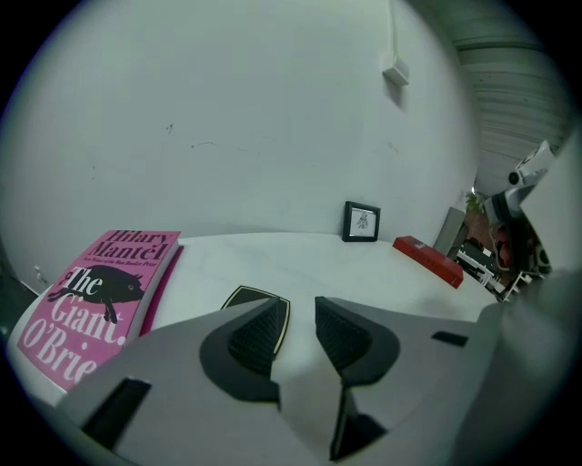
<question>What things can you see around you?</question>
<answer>I can see a pink book, a dark flat item with a light outline, a small black picture frame, a red box-like object, some clutter with a plant on the right, a white fixture on the wall, and my own gripper's jaws.</answer>
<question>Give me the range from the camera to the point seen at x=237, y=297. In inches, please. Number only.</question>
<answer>6.1</answer>
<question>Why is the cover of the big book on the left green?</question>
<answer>The cover of the book on the left isn't green; it's pink.</answer>
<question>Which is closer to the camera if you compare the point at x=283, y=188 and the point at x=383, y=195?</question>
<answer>point at x=283, y=188</answer>
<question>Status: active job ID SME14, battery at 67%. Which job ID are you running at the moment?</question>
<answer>I'm running job SME14.</answer>
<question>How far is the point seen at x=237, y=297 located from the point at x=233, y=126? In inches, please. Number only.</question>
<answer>11.9</answer>
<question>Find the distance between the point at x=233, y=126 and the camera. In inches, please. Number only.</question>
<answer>8.6</answer>
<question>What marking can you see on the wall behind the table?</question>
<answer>There are a few thin, dark scratch-like marks on the pale wall.</answer>
